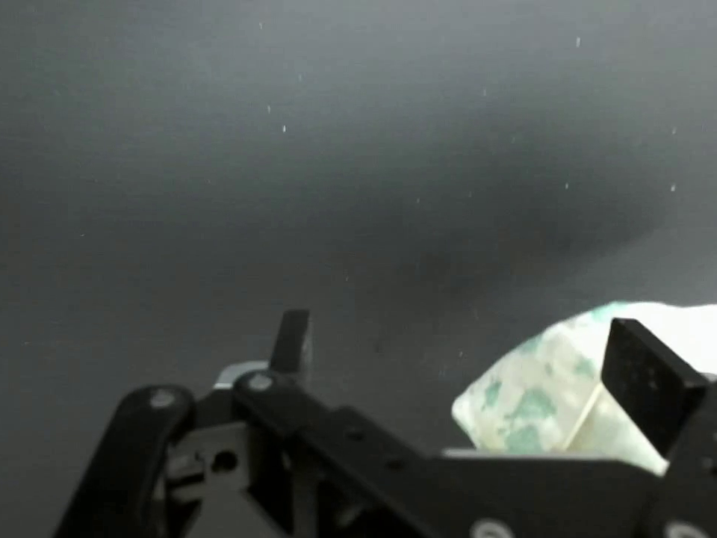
Q1. Quick one: depth of the spot at pixel column 531, row 119? No need to be exact.
A1. Around 29 cm

Q2. Between the spot at pixel column 150, row 261 and the spot at pixel column 578, row 125, which is at greater depth?
A2. The spot at pixel column 150, row 261

Q3. From where this photo was taken, how far away is the spot at pixel column 160, row 96? No need to be exact.
A3. Around 30 cm

Q4. Compute the norm of the vector from the spot at pixel column 578, row 125 to the spot at pixel column 529, row 202. No need to be exact.
A4. Around 5 cm

Q5. For this image, determine the depth of the spot at pixel column 264, row 297. No need to be exact.
A5. Around 35 cm

Q6. What's the depth of the spot at pixel column 146, row 478 in this frame? No need to be exact.
A6. Around 9 cm

Q7. Find the distance between the spot at pixel column 529, row 202 and the camera. No need to be exact.
A7. Around 31 cm

Q8. Please determine how far apart the spot at pixel column 531, row 119 and the spot at pixel column 264, row 297 are. No need to be exact.
A8. Around 19 cm

